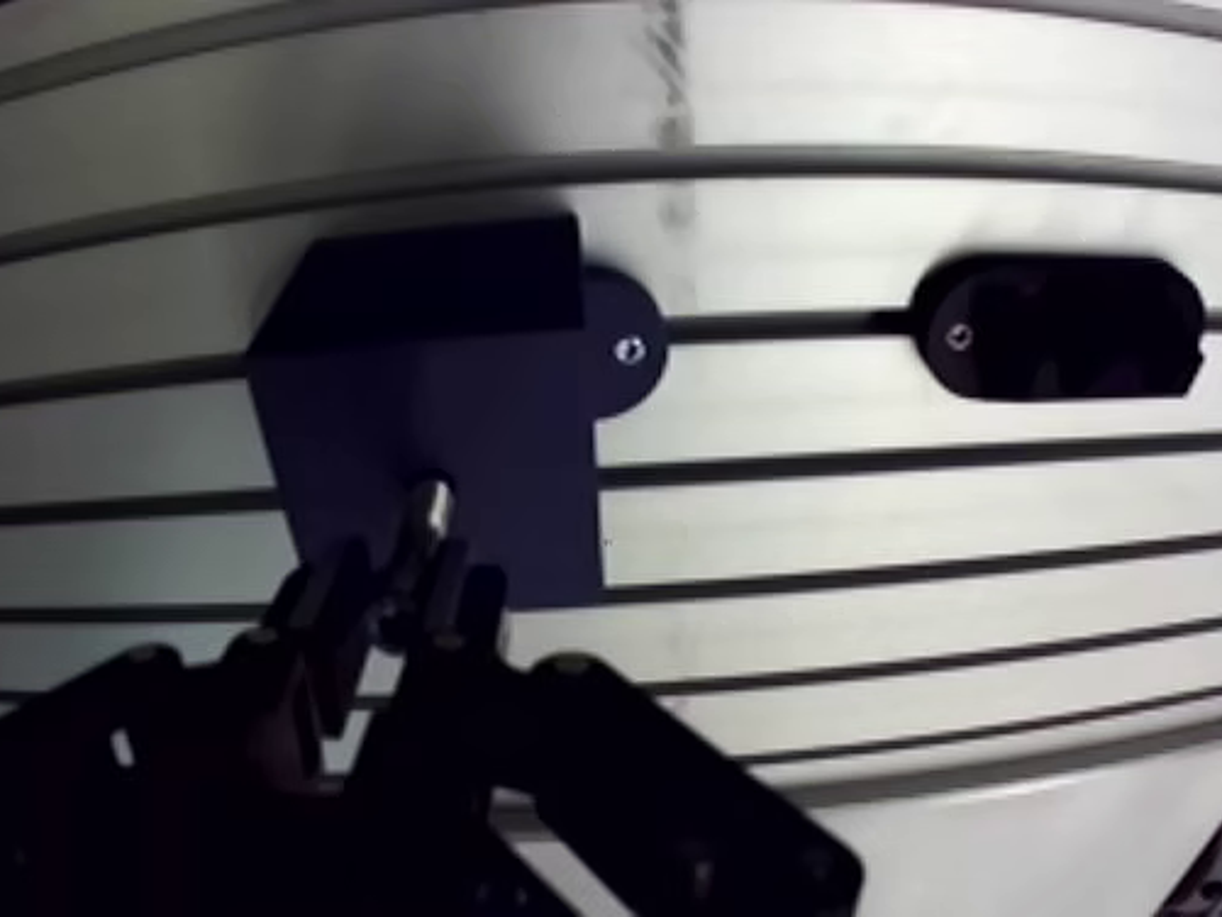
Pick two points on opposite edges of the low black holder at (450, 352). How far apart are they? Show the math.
Physical size ≈ 7.8 cm
Edges: (249, 346), (594, 423)
Apparent size = √((594 − 249)² + (423 − 346)²) = 353 px
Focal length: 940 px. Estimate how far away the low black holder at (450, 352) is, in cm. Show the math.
Depth = focal length × physical size / apparent size = 940 × 7.8 / 353 = 20.8 cm
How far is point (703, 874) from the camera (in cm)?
9.4
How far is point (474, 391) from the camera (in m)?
0.20
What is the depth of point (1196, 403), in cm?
27.7
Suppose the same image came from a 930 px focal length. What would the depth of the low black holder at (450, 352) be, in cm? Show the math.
Depth = focal length × physical size / apparent size = 930 × 7.8 / 353 = 20.5 cm
